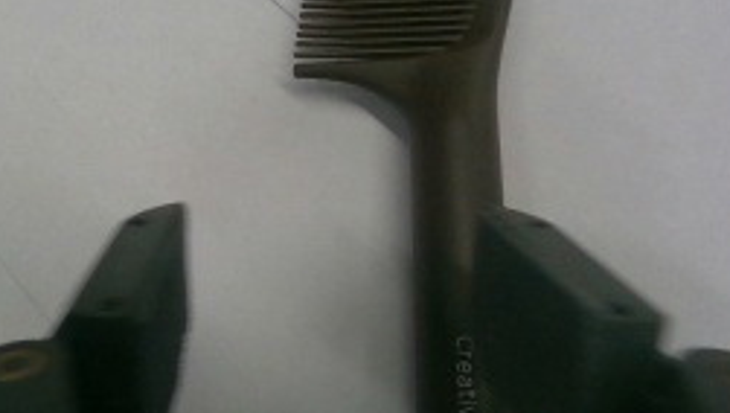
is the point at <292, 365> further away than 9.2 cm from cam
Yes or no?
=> Yes
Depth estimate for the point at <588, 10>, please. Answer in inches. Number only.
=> 6.3
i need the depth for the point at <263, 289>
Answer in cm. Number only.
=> 14.0
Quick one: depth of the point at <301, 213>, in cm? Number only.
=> 14.4
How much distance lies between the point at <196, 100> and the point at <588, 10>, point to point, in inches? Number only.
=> 3.8
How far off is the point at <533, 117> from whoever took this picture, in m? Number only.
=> 0.153
